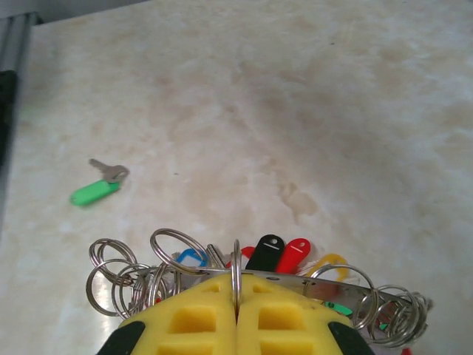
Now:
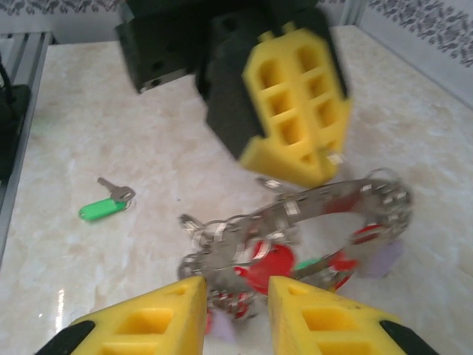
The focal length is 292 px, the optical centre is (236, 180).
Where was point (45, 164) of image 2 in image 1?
[35, 151]
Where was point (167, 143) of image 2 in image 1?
[161, 114]
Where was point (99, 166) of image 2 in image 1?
[90, 146]
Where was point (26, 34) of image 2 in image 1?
[11, 18]
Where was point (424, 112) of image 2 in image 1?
[461, 40]
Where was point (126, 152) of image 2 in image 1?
[117, 129]
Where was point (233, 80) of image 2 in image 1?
moved
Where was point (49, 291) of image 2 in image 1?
[44, 284]
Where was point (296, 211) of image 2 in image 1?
moved
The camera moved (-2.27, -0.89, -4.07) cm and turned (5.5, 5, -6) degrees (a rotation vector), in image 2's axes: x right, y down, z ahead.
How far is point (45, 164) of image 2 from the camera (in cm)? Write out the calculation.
In image 1: (35, 151)
Lens distortion: small
Corrected for the turn = (35, 151) rotated by (-5.5, -5, 6) degrees = (0, 155)
Disparity in x = 0 - 45 = -45 px
Pixels from centre = 0 - 236 = -236 px
Depth = (focal length * move right - pixels from centre * move ahead) / disparity = (292 * (-2.27) - (-236) * (-4.07)) / (-45) = (-662.84 - 960.52) / (-45) = -1623.36 / (-45) = 36.1 cm
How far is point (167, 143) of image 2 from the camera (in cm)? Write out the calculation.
In image 1: (161, 114)
Lens distortion: small
Corrected for the turn = (161, 114) rotated by (-5.5, -5, 6) degrees = (141, 133)
Disparity in x = 141 - 167 = -26 px
Pixels from centre = 141 - 236 = -95 px
Depth = (focal length * move right - pixels from centre * move ahead) / disparity = (292 * (-2.27) - (-95) * (-4.07)) / (-26) = (-662.84 - 386.65) / (-26) = -1049.49 / (-26) = 40.4 cm
